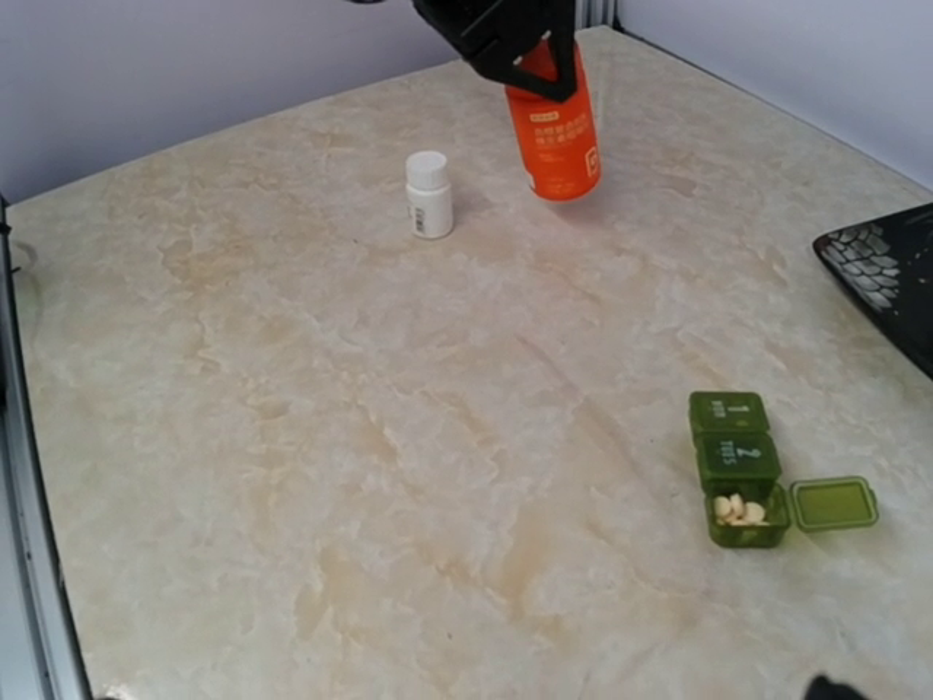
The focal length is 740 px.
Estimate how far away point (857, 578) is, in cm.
33.0
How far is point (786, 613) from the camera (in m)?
0.321
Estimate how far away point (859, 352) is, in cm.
44.2
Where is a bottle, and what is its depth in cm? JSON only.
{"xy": [426, 166], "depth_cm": 51.4}
